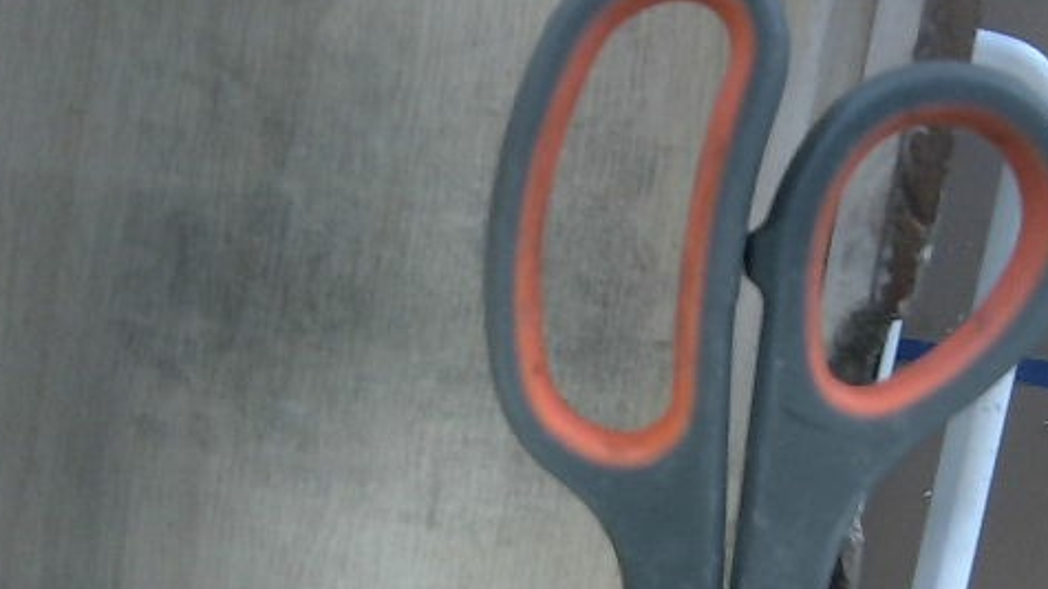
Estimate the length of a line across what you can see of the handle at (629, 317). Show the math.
Real size ≈ 3.4 cm
Edges: (486, 300), (731, 330)
Size in the image = √((731 − 486)² + (330 − 300)²) = 247 px
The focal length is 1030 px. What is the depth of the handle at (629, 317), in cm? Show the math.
Depth = focal length × real size / size in the image = 1030 × 3.4 / 247 = 14.2 cm
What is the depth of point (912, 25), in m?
0.187
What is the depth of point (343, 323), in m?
0.244
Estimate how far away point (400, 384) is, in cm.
24.7
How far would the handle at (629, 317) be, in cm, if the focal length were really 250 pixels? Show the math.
Depth = focal length × real size / size in the image = 250 × 3.4 / 247 = 3.4 cm
